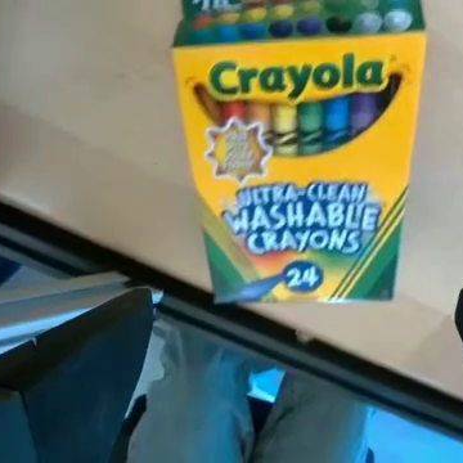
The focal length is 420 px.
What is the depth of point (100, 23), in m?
0.143
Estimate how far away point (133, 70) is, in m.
0.152
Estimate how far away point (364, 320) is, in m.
0.213
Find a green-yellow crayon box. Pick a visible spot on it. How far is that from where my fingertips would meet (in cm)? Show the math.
Where the fingertips would meet: pixel (298, 308), depth ≈ 11.0 cm
Green-yellow crayon box: pixel (293, 153), depth ≈ 13.5 cm
Ahead = object depth − fingertip depth = 13.5 − 11.0 = 2.5 cm
Right of the fingertips ≈ 0.1 cm
Down from the fingertips ≈ -4.6 cm
Straight-line distance = √(ahead² + right² + down²) = √(2.5² + 0.1² + (-4.6)²) = 5.2 cm
